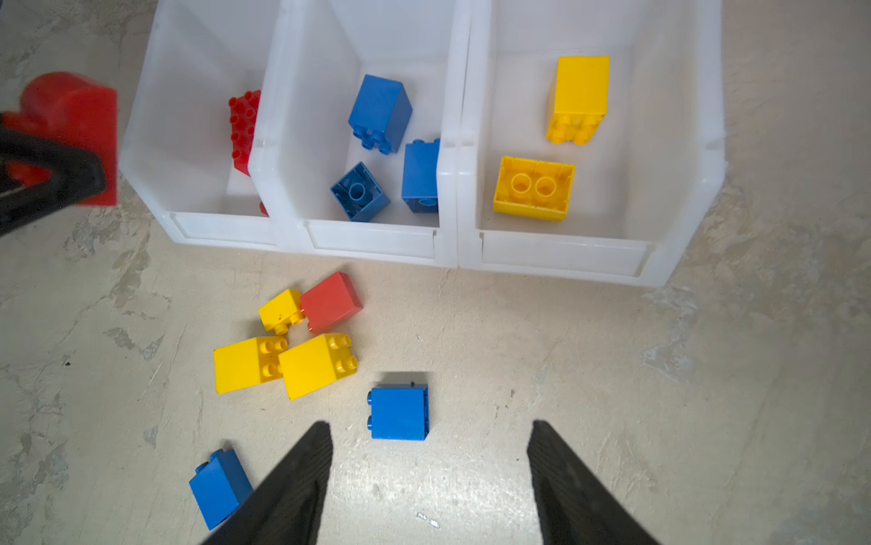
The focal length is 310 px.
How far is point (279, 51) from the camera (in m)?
0.200
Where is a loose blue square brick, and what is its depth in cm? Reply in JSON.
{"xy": [398, 412], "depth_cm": 21.3}
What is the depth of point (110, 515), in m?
0.269
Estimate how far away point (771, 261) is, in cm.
19.3
